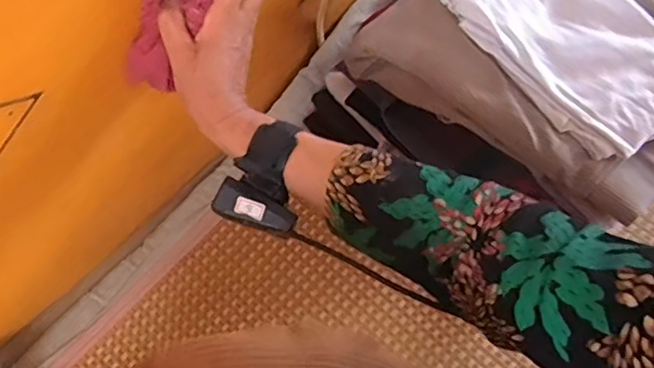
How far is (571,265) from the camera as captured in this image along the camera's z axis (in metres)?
0.32

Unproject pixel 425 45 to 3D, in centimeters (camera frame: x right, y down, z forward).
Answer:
(9.6, -13.7, 60.0)

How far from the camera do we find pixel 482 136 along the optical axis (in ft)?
1.92

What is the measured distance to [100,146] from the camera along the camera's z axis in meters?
0.60

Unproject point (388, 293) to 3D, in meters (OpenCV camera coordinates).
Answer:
(0.048, 0.089, 0.473)

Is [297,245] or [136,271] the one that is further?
[136,271]

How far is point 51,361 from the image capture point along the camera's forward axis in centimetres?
62.7

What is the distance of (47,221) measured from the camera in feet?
1.99

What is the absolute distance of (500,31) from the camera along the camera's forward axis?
1.931ft

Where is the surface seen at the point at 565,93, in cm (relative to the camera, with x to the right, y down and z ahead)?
(22.3, -8.4, 57.8)

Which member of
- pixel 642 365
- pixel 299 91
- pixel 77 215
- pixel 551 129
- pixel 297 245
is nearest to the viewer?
pixel 642 365

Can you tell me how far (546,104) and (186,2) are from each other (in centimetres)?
34.5

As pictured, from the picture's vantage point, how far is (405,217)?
0.42 metres

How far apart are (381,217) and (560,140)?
22.7 centimetres

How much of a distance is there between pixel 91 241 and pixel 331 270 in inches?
12.97

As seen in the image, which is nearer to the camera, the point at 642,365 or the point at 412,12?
the point at 642,365

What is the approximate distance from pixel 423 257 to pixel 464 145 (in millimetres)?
213

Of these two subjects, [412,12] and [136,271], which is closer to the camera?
[412,12]

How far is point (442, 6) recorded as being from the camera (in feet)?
2.02

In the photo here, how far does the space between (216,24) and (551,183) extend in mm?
343

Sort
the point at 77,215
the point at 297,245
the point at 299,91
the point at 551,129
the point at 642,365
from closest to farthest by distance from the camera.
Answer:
the point at 642,365 < the point at 297,245 < the point at 551,129 < the point at 77,215 < the point at 299,91

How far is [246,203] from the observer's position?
477 mm

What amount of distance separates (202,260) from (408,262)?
22.5 centimetres
